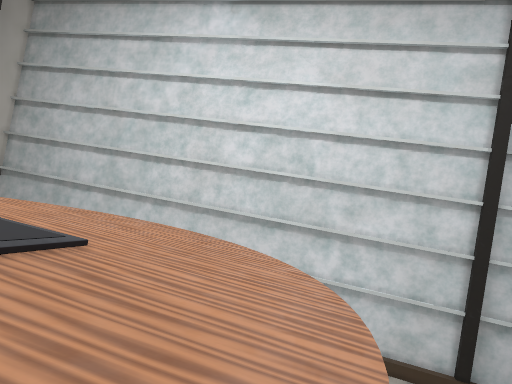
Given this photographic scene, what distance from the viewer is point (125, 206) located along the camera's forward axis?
8.827ft

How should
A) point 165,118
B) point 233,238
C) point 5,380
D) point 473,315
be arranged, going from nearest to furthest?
point 5,380
point 473,315
point 233,238
point 165,118

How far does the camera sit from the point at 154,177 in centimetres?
263.6

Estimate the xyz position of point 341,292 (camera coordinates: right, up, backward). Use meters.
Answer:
(0.557, -0.655, -2.187)

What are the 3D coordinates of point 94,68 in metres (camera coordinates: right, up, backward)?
(-1.354, 1.036, -2.815)

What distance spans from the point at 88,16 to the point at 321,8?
2025 mm

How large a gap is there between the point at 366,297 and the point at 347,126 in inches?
44.20

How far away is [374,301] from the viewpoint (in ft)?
6.983

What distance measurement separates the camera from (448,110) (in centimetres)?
209.1

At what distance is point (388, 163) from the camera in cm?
216.6

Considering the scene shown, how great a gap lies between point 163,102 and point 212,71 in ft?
1.523

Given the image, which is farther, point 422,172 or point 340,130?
point 340,130

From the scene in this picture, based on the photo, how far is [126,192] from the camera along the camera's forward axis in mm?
2639

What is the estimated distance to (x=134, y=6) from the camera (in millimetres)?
2810

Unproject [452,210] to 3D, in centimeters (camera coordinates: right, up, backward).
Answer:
(119.7, -11.3, -204.4)

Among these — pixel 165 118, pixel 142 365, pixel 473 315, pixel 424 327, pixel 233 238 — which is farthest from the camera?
pixel 165 118

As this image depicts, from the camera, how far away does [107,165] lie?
9.080 feet

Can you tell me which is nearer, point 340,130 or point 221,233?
point 340,130

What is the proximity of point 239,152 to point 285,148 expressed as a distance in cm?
34.2

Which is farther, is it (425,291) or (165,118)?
(165,118)

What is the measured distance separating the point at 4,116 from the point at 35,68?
51.7 cm

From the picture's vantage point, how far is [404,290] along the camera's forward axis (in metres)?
2.085

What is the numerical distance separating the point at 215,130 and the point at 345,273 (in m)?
1.373
